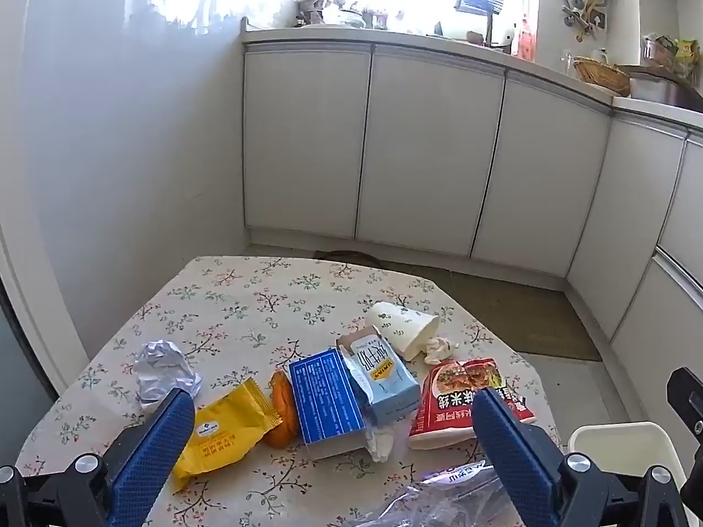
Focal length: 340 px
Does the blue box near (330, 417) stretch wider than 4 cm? yes
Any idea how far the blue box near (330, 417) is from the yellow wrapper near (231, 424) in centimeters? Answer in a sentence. It comes to 9.9 cm.
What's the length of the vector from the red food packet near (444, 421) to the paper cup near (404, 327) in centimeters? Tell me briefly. Best guess: 15.0 cm.
